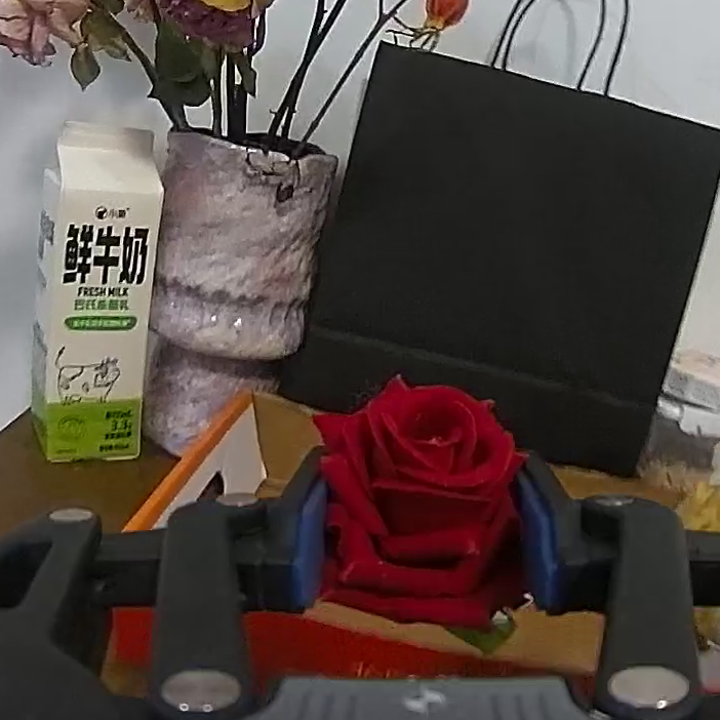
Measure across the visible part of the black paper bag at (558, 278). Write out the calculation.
True span: about 25.1 cm
Endpoints: (331, 214), (682, 314)
Span in the image = sqrt((682 - 331)^2 + (314 - 214)^2) = 365 px
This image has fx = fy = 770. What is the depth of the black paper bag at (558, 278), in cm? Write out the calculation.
Distance = focal length * true span / span in the image = 770 * 25.1 / 365 = 53.0 cm
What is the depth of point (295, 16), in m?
0.59
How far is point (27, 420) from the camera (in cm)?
52.8
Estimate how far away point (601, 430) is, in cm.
53.4
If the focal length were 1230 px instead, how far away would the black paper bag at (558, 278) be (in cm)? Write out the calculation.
Distance = focal length * true span / span in the image = 1230 * 25.1 / 365 = 84.6 cm
